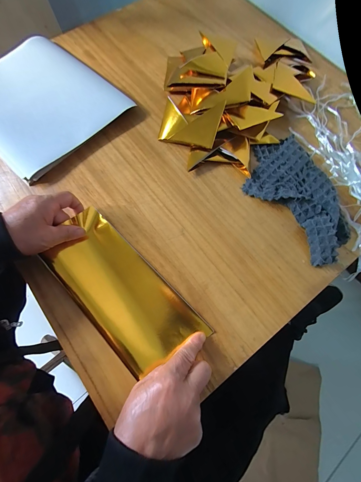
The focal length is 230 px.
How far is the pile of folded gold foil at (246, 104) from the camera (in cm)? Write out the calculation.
Opposite edges: (166, 103), (314, 103)
Actual size ≈ 25.7 cm
Apparent size = 314 - 166 = 148 px
Distance = focal length · actual size / apparent size = 230 · 25.7 / 148 = 39.9 cm
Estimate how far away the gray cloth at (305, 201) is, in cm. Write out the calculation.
Opposite edges: (253, 145), (346, 243)
Actual size ≈ 20.1 cm
Apparent size = √((346 - 253)² + (243 - 145)²) = 135 px
Distance = focal length · actual size / apparent size = 230 · 20.1 / 135 = 34.2 cm
